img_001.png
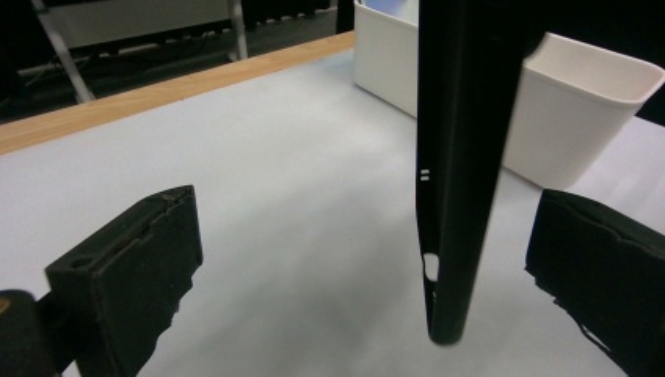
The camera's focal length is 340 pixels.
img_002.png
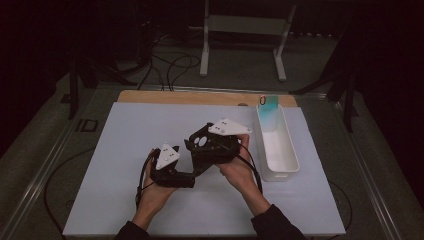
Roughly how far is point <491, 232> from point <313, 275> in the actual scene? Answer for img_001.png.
143 mm
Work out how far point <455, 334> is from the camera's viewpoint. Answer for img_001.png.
114 mm
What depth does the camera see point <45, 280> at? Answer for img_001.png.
215 mm
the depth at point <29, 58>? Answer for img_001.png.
1528 mm
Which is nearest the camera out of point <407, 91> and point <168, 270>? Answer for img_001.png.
Point <168, 270>
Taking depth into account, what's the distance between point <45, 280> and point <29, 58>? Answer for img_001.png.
1885 mm
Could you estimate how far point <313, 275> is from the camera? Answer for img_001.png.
228 mm
